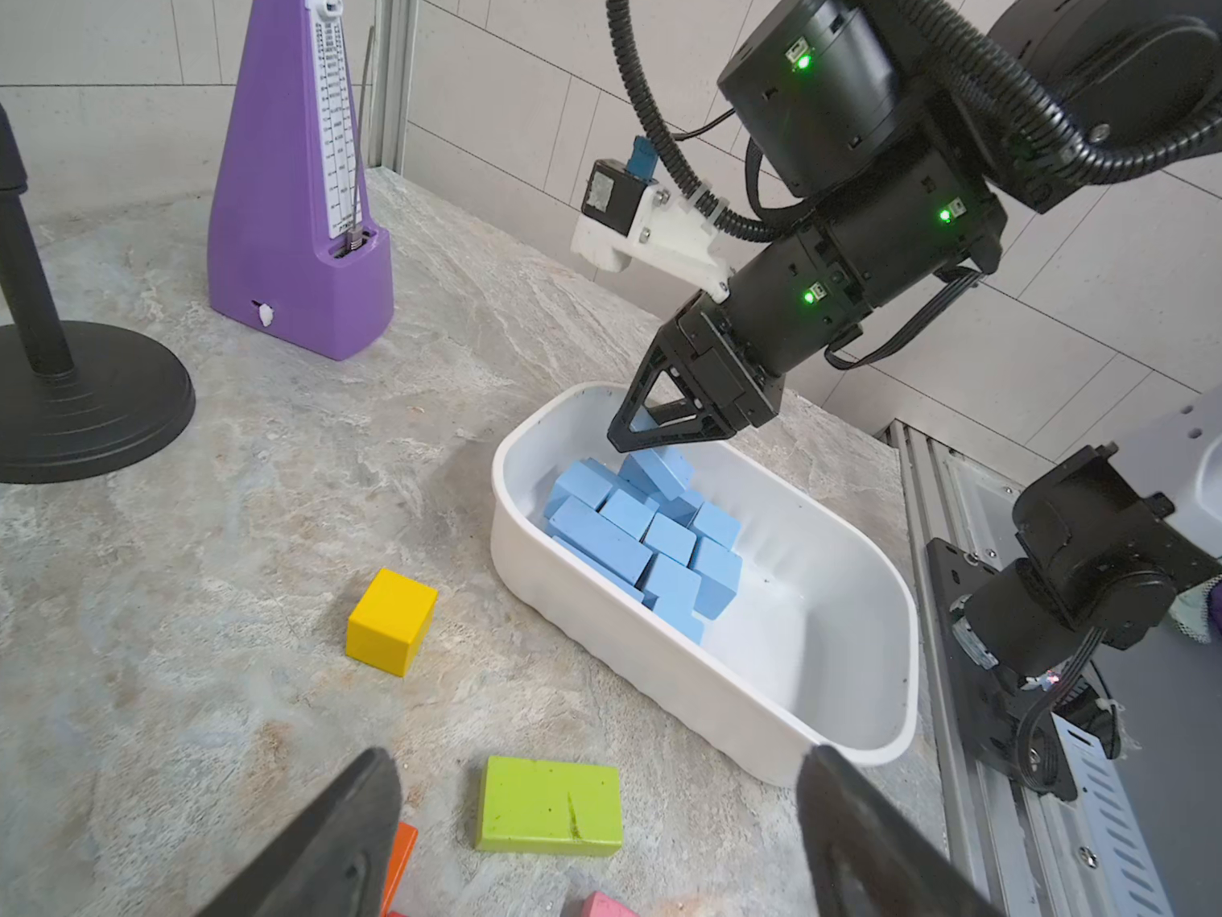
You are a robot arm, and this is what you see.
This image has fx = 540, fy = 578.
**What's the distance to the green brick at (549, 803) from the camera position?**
22 cm from the camera.

